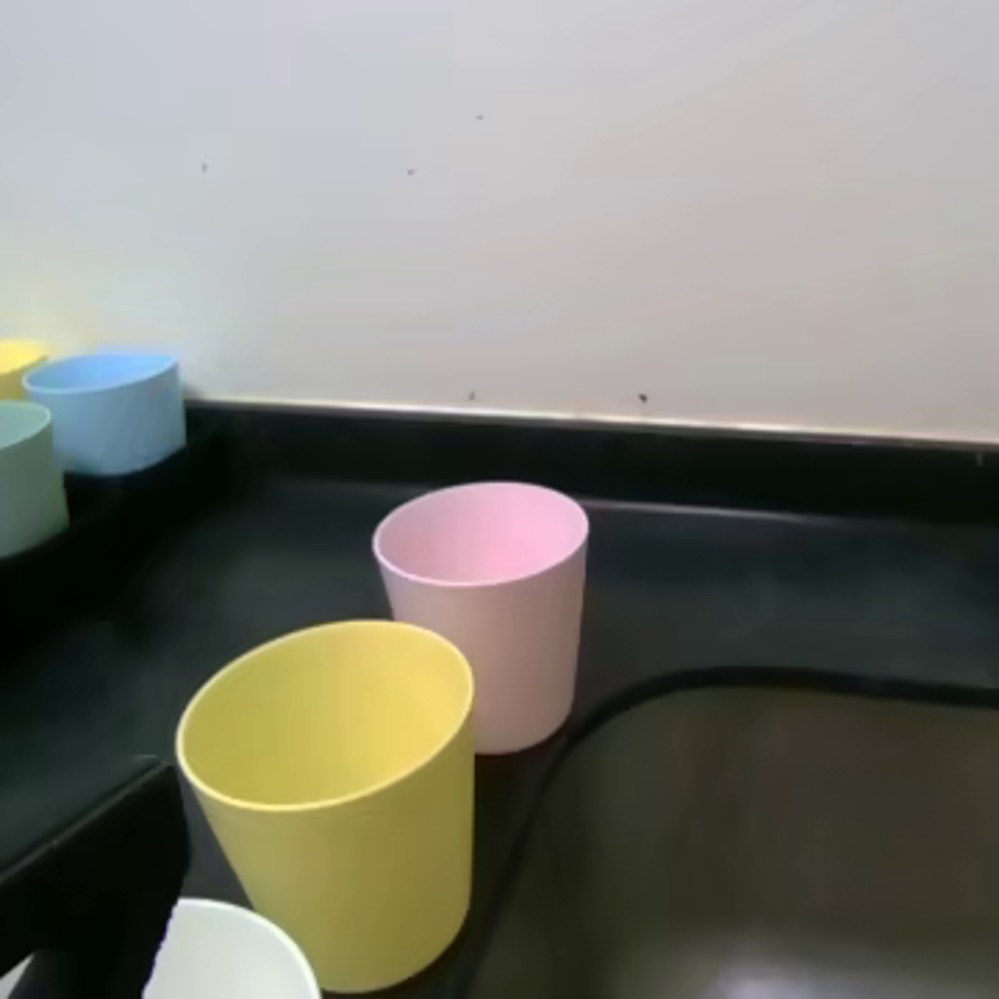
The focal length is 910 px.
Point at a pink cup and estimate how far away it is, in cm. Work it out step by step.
Pixel: (478, 545)
Edge pixels: (481, 484), (481, 750)
Apparent size = 750 - 484 = 266 px
True size ≈ 9.8 cm
Depth = focal length * true size / apparent size = 910 * 9.8 / 266 = 33.5 cm
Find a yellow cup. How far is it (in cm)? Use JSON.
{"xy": [326, 747], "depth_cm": 27.5}
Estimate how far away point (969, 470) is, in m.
0.461
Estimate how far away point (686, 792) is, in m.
0.321
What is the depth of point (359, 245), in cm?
48.4
